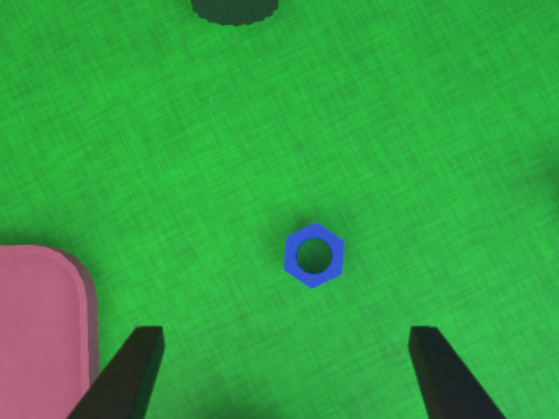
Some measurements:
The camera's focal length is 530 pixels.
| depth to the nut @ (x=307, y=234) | 29.1 centimeters |
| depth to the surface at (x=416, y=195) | 30.5 centimeters |
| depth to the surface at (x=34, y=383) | 30.7 centimeters |
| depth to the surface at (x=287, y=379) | 29.9 centimeters |
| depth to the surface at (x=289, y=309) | 30.4 centimeters |
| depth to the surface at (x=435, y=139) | 30.8 centimeters |
